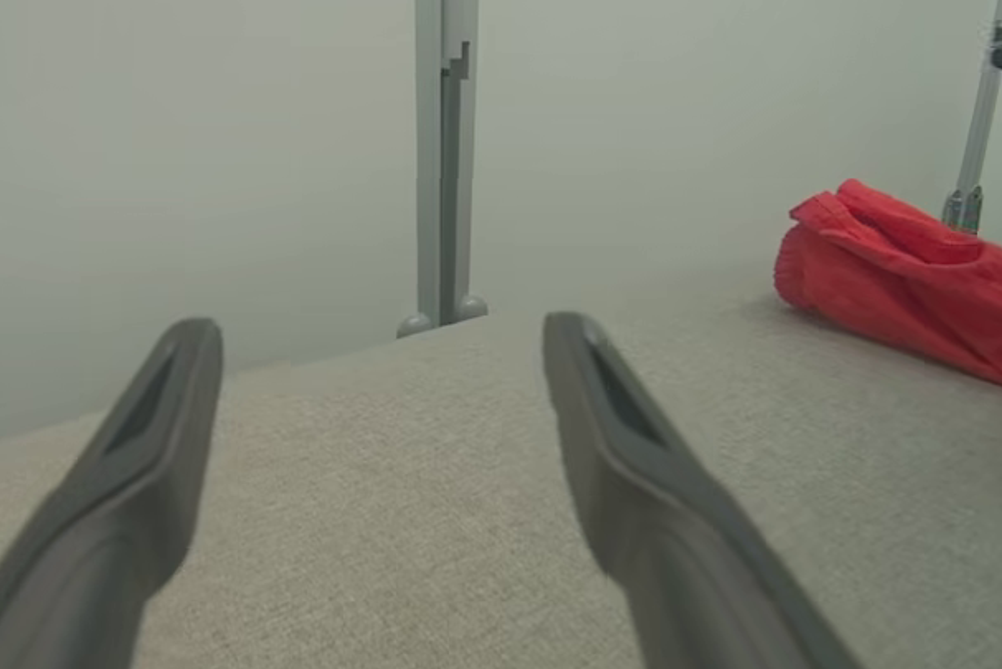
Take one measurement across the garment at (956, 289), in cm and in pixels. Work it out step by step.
Physical size ≈ 6.4 cm
Edge pixels: (926, 358), (980, 238)
Size in pixels = sqrt((980 - 926)^2 + (358 - 238)^2) = 132 px
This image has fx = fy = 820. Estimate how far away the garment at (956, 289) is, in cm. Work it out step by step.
Distance = focal length * physical size / size in pixels = 820 * 6.4 / 132 = 39.8 cm
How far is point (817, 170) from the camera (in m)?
1.085
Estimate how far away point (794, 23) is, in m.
0.973
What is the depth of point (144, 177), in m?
0.633
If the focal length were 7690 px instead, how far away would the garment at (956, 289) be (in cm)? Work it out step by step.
Distance = focal length * physical size / size in pixels = 7690 * 6.4 / 132 = 372.8 cm
